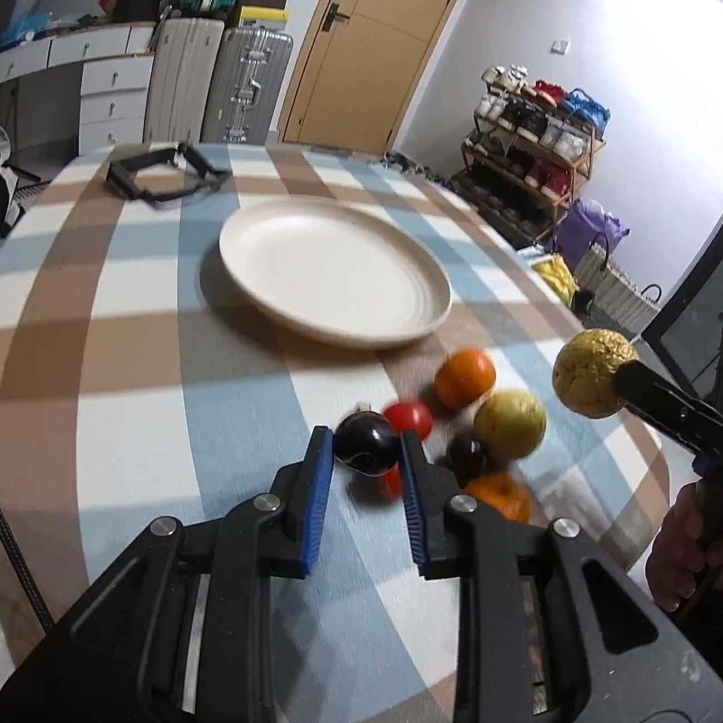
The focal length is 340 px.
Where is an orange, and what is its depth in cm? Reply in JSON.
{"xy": [465, 377], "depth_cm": 20.7}
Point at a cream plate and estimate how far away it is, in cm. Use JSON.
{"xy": [329, 270], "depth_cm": 28.9}
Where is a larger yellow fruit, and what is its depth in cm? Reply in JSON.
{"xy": [585, 365], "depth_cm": 16.1}
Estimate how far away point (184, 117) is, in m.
1.181
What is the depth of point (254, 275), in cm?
25.1
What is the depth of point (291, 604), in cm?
11.7
